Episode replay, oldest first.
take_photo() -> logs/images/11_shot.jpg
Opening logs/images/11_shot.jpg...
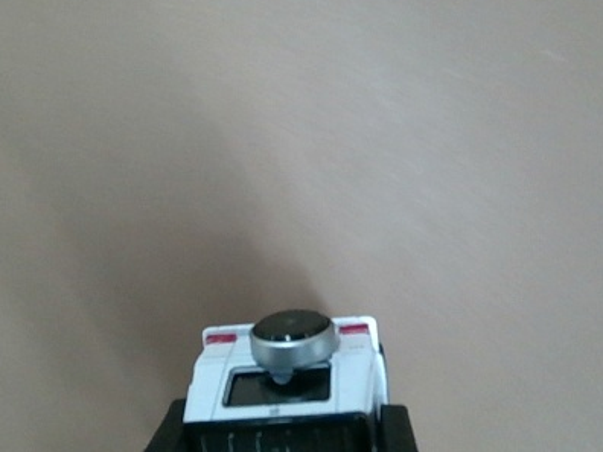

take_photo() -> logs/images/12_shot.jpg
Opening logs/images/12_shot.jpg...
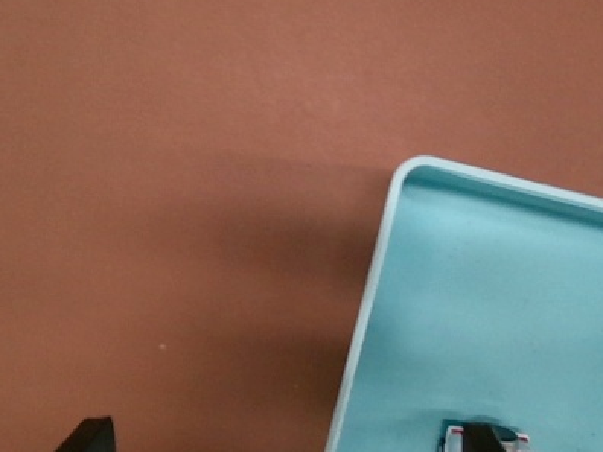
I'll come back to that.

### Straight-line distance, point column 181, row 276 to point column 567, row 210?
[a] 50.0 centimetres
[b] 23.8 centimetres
b

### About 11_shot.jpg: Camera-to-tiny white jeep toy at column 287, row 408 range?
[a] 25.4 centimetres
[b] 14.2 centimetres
b

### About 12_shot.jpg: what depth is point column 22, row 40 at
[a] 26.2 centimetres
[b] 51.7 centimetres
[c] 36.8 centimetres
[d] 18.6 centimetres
c

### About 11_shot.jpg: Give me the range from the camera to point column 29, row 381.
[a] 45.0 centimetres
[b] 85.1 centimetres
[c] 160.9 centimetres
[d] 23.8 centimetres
d

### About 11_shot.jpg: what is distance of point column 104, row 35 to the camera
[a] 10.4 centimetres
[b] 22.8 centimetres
b

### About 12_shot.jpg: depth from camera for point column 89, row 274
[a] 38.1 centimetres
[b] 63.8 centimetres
a

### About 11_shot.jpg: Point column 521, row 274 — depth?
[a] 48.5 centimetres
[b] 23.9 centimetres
b

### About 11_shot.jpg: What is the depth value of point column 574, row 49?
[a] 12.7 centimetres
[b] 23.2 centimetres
b

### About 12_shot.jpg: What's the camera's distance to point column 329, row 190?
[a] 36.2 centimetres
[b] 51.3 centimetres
a

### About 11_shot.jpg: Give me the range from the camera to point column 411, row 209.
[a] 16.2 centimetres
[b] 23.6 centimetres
b

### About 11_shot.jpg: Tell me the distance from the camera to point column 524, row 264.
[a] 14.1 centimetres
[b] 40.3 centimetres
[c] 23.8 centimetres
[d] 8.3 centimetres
c

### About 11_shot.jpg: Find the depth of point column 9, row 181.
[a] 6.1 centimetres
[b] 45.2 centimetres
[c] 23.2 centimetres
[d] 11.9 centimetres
c

